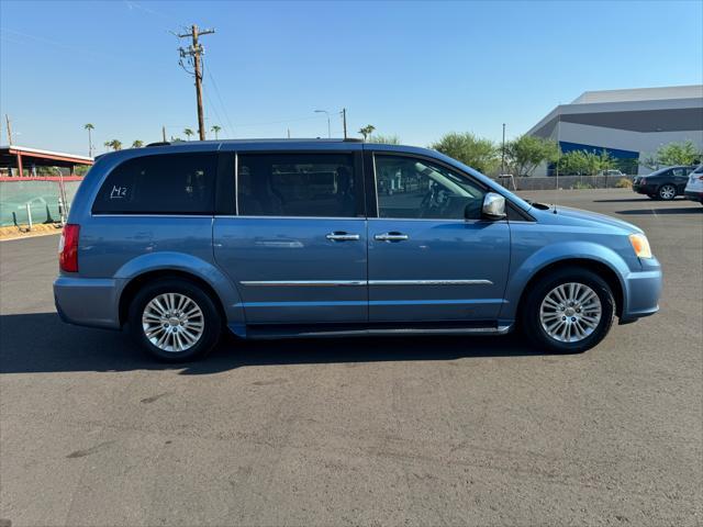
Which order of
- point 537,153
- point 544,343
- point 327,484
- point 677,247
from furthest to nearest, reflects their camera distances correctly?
point 537,153
point 677,247
point 544,343
point 327,484

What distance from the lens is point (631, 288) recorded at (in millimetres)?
4621

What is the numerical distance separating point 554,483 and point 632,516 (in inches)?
15.4

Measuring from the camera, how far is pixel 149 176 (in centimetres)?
469

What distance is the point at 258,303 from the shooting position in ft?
15.1

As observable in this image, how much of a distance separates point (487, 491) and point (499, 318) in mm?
2157

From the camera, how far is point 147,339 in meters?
4.68

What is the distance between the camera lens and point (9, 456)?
3.24 meters

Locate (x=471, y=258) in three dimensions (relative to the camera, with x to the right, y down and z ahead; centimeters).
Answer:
(107, -4, 453)

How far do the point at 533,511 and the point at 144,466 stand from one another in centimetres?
222

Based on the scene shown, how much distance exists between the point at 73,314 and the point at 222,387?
1657 mm

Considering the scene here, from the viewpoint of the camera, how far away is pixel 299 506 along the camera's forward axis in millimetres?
2662

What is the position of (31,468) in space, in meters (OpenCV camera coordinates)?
(-1.94, 1.24, 3.09)

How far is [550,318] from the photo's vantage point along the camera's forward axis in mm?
4672

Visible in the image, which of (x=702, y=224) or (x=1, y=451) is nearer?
(x=1, y=451)

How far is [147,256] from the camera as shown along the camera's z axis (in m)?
4.53

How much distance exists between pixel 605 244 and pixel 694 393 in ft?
4.63

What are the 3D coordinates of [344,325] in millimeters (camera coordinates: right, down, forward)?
(-65, 569, 4680)

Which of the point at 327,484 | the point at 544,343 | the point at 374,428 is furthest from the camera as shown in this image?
the point at 544,343

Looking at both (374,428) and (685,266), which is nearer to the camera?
(374,428)

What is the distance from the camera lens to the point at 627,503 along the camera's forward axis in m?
2.63

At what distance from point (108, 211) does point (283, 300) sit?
5.81 ft

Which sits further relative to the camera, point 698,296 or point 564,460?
point 698,296
